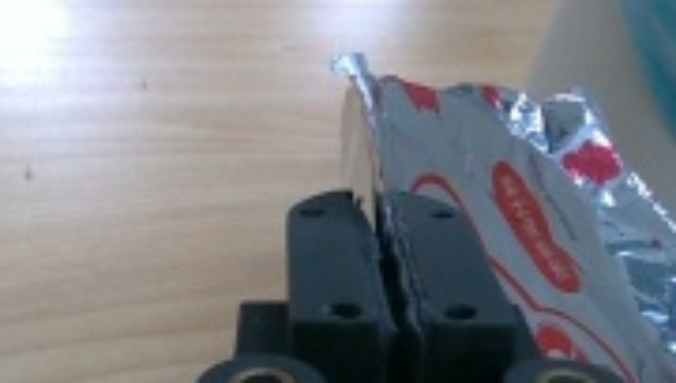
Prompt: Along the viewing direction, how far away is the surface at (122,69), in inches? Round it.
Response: 14 inches.

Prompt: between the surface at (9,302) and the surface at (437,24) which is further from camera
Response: The surface at (437,24).

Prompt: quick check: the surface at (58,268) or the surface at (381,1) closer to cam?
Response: The surface at (58,268).

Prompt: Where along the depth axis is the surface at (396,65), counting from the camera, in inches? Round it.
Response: 17 inches.

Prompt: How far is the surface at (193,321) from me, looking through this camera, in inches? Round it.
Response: 10 inches.

